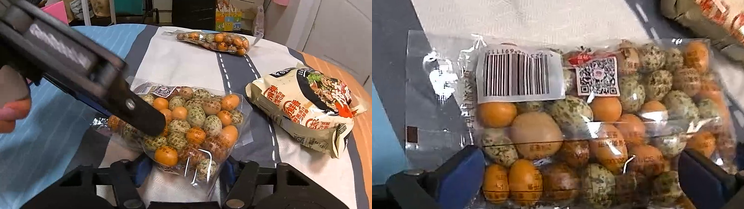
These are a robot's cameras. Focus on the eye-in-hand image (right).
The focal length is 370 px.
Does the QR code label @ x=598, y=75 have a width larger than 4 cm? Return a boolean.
false
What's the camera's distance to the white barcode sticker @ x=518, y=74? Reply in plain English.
I'd estimate 16.0 cm.
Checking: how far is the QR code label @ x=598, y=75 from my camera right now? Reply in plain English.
Roughly 17.1 cm.
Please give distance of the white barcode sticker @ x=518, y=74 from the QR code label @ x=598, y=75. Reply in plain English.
Roughly 3.7 cm.
